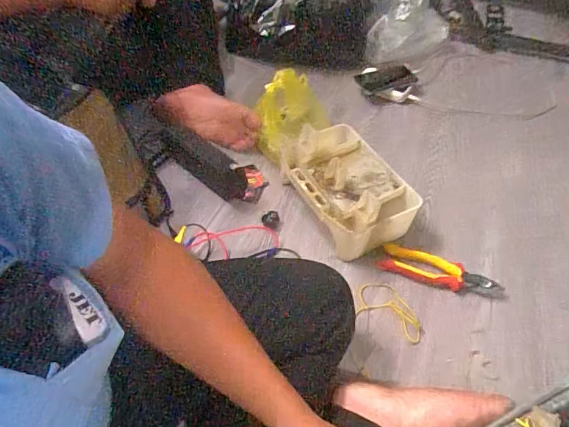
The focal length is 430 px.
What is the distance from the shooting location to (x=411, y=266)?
0.73 metres

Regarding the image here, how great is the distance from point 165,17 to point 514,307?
883mm

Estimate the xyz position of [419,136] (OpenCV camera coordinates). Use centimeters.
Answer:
(32.5, -18.4, 102.6)

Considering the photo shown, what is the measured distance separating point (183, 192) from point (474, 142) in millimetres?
691

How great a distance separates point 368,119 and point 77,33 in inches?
27.11

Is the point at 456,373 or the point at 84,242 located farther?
the point at 456,373

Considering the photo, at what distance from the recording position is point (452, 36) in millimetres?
1226

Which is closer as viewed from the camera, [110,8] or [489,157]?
[110,8]

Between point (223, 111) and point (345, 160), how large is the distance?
287 millimetres

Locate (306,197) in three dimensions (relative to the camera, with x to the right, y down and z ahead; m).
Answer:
(0.038, -0.027, 0.725)

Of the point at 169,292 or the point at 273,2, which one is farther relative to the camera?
the point at 273,2

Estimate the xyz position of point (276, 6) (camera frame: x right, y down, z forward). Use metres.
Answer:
(-0.019, -0.526, 1.085)

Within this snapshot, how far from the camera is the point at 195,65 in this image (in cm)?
101.1

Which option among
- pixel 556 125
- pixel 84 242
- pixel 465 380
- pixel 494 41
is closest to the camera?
pixel 84 242

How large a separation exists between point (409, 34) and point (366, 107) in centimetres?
26.7

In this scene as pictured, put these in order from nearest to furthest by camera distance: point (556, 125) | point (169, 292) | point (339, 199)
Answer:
1. point (169, 292)
2. point (339, 199)
3. point (556, 125)

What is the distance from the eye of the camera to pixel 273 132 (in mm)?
888

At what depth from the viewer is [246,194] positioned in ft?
2.79

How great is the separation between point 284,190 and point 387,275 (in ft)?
0.87

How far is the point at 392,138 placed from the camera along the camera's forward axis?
3.403 feet

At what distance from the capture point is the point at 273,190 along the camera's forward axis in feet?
2.88

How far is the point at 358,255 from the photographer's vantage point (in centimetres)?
74.6

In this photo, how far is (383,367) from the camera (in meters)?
0.63
